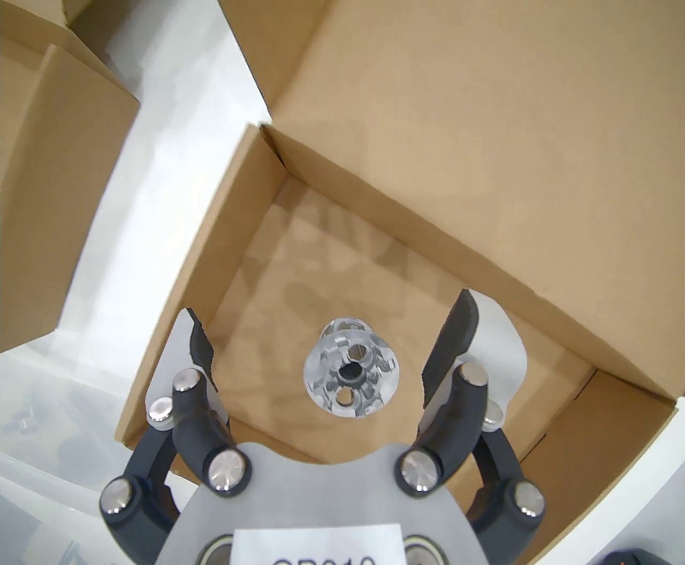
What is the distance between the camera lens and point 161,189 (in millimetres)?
201

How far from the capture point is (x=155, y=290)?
0.698ft

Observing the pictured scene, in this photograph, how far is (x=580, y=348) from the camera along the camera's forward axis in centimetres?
18.2

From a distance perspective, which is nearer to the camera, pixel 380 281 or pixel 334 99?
pixel 334 99

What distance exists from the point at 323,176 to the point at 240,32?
3.13 inches

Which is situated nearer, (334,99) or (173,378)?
(173,378)

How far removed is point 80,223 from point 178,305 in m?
0.133

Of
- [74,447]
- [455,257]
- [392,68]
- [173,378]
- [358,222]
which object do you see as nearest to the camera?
[173,378]

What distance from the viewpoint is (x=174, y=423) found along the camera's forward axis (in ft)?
0.229

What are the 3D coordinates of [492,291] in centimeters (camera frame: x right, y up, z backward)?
(11.4, -0.9, -18.3)

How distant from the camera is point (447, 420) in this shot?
6.7 centimetres

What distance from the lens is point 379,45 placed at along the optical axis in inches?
4.38

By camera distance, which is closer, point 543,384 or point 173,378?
point 173,378

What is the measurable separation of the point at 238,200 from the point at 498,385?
14.1 centimetres

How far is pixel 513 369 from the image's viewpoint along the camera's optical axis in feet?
0.265

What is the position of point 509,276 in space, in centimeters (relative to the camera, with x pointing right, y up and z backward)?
(9.3, 0.1, -13.4)

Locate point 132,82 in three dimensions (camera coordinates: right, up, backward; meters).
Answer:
(-0.156, 0.152, -0.184)

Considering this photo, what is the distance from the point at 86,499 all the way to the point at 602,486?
496mm

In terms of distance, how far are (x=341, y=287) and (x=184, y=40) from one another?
22.6 cm

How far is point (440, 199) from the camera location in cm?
12.7

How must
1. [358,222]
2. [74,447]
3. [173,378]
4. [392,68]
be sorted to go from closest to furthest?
1. [173,378]
2. [392,68]
3. [358,222]
4. [74,447]

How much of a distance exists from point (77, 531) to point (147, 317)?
0.312m

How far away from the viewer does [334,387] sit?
0.157m
